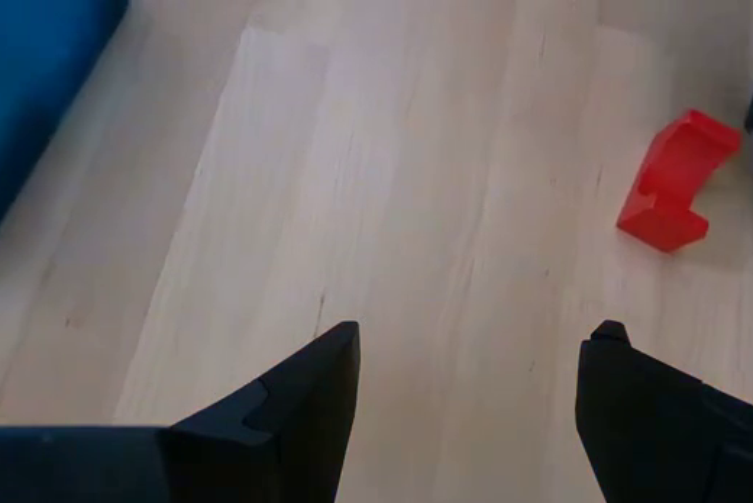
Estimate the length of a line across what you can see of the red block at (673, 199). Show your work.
Actual size ≈ 6.6 cm
Endpoints: (653, 245), (709, 118)
Size in pixels = √((709 − 653)² + (245 − 118)²) = 139 px
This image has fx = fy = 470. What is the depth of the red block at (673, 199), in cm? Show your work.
Depth = focal length × actual size ÷ size in pixels = 470 × 6.6 ÷ 139 = 22.3 cm
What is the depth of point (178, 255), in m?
0.214
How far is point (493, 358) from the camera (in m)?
0.218
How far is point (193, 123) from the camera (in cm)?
22.9
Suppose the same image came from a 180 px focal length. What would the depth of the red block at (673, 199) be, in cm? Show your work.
Depth = focal length × actual size ÷ size in pixels = 180 × 6.6 ÷ 139 = 8.5 cm
